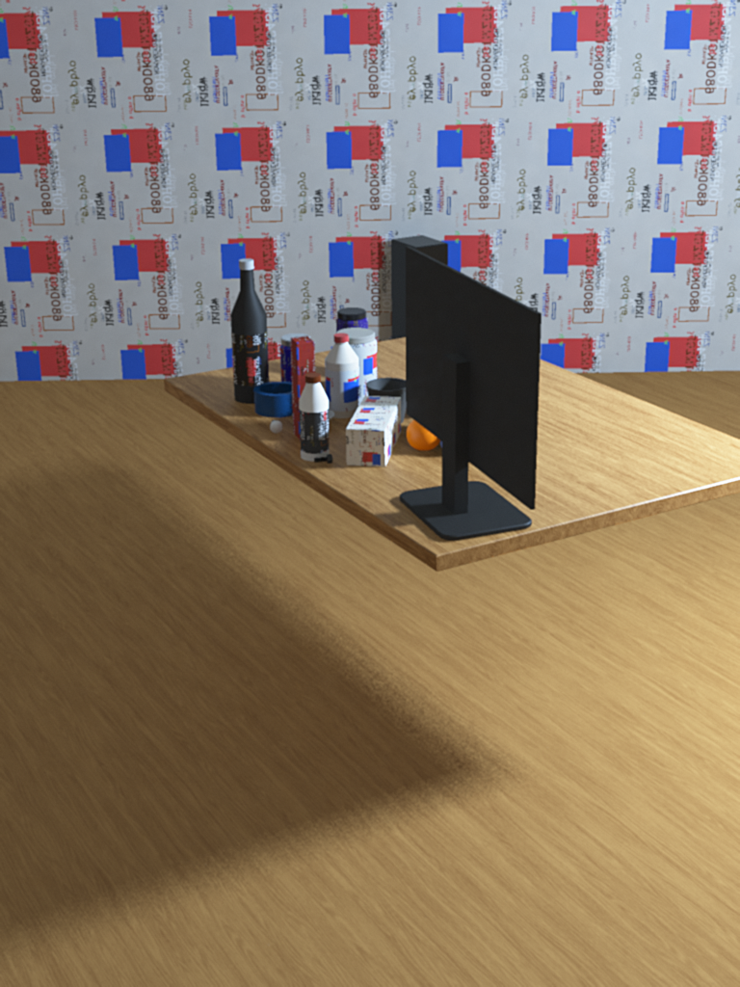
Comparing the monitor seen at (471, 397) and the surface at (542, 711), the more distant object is the surface at (542, 711).
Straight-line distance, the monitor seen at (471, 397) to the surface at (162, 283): 3.11 metres.
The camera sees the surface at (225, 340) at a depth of 5.39 metres.
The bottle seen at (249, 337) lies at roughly 3.04 metres from the camera.
